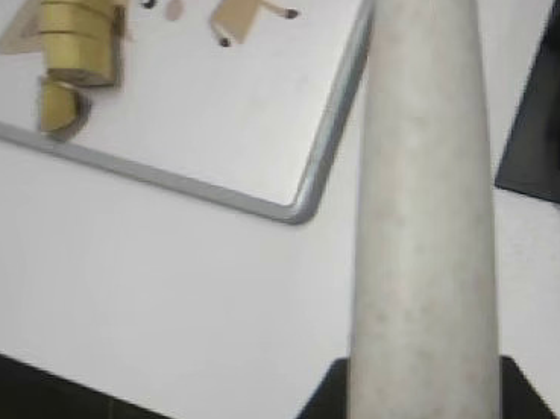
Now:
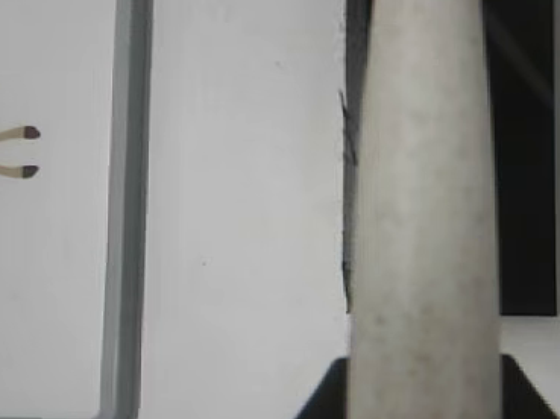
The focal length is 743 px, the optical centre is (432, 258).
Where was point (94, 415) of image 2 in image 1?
[287, 203]
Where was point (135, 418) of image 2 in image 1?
[314, 216]
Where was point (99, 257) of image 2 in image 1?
[324, 91]
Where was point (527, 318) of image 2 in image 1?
out of view
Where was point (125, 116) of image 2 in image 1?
out of view
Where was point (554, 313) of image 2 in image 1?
out of view
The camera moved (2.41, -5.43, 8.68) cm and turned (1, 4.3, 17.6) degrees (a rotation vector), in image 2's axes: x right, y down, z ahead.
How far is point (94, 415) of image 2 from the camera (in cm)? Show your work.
Match in image 1: (287, 203)
Lens distortion: small
With the camera's turn undone = (287, 203) rotated by (-1, -4.3, -17.6) degrees = (221, 271)
Shift in y = 271 − 415 = -144 px
Pixels from centre = 271 − 258 = 13 px
Depth = (focal length × move down − pixels from centre × move ahead) / shift = (743 × (-5.43) − 13 × 8.68) / (-144) = (-4034.49 − 112.84) / (-144) = -4147.33 / (-144) = 28.8 cm
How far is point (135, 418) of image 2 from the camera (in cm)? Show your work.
Match in image 1: (314, 216)
Lens distortion: small
With the camera's turn undone = (314, 216) rotated by (-1, -4.3, -17.6) degrees = (252, 275)
Shift in y = 275 − 418 = -143 px
Pixels from centre = 275 − 258 = 17 px
Depth = (focal length × move down − pixels from centre × move ahead) / shift = (743 × (-5.43) − 17 × 8.68) / (-143) = (-4034.49 − 147.56) / (-143) = -4182.05 / (-143) = 29.2 cm
